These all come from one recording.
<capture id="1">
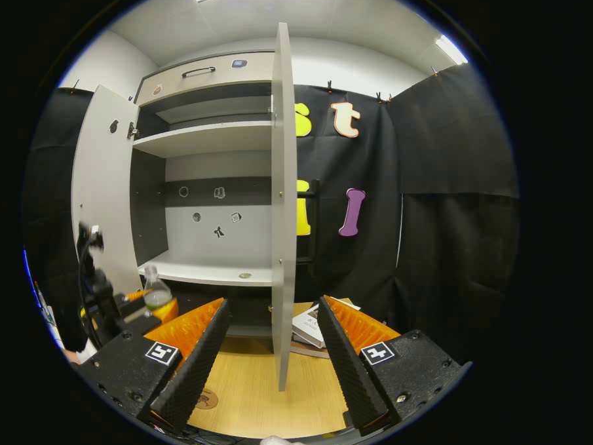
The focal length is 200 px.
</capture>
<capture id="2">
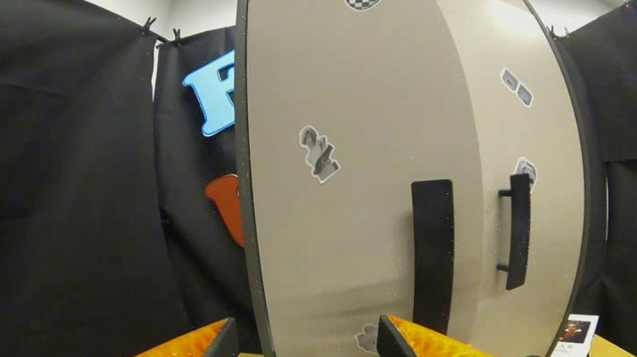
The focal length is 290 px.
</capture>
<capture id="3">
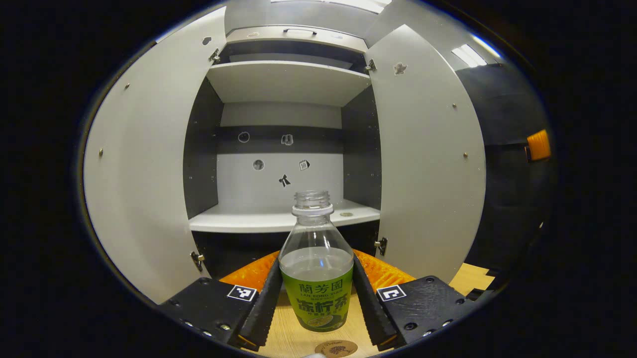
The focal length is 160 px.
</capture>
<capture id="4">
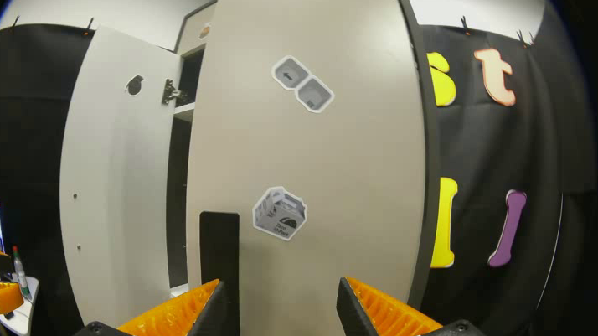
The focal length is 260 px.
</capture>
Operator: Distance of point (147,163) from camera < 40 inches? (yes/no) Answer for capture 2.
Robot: Yes
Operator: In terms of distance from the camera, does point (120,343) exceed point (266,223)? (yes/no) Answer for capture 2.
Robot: Yes
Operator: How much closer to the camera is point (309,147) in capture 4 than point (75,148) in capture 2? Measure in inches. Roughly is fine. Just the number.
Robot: 10
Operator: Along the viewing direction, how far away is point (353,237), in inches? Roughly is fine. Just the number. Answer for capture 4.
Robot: 11
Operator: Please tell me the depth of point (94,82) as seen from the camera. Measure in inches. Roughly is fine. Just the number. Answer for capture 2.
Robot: 24
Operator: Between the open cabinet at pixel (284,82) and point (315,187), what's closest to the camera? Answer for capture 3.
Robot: open cabinet at pixel (284,82)
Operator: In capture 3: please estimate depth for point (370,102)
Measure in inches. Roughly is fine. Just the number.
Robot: 16
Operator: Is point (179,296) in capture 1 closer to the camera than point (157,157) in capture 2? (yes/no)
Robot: Yes
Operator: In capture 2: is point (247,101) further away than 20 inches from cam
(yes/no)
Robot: No
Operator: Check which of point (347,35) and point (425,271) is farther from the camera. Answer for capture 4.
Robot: point (347,35)
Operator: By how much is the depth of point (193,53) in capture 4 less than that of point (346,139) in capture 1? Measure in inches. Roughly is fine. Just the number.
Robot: 19
